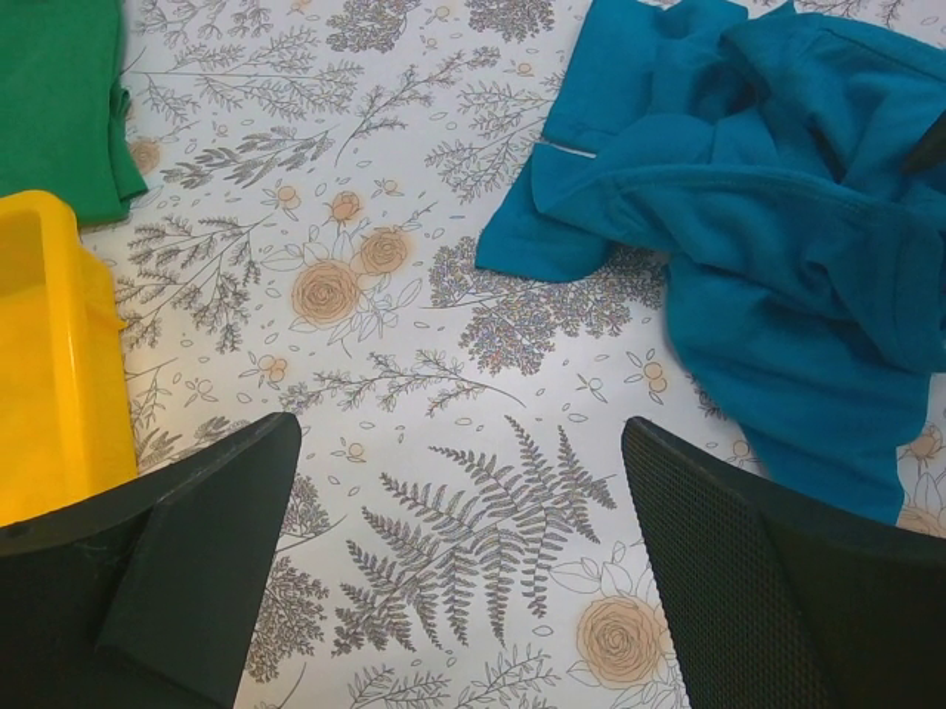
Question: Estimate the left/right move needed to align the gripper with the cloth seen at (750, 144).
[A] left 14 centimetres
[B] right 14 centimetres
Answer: [B] right 14 centimetres

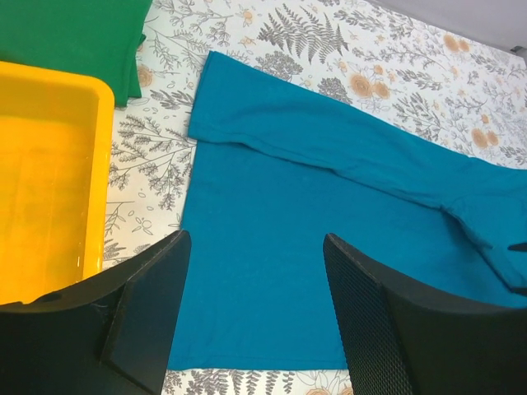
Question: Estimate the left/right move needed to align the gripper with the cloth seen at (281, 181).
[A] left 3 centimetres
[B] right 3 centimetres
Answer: [B] right 3 centimetres

